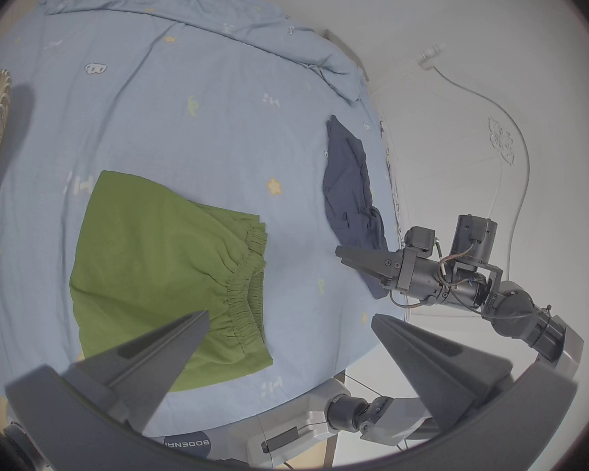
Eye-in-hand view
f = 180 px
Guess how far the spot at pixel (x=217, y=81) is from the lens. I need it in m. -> roughly 0.285 m
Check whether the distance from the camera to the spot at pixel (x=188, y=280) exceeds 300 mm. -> no
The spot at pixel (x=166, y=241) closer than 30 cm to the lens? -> yes
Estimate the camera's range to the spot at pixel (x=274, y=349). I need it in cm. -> roughly 30.1 cm
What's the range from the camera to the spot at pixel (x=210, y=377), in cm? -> roughly 19.5 cm
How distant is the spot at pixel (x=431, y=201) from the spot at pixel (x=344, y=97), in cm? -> roughly 58.9 cm
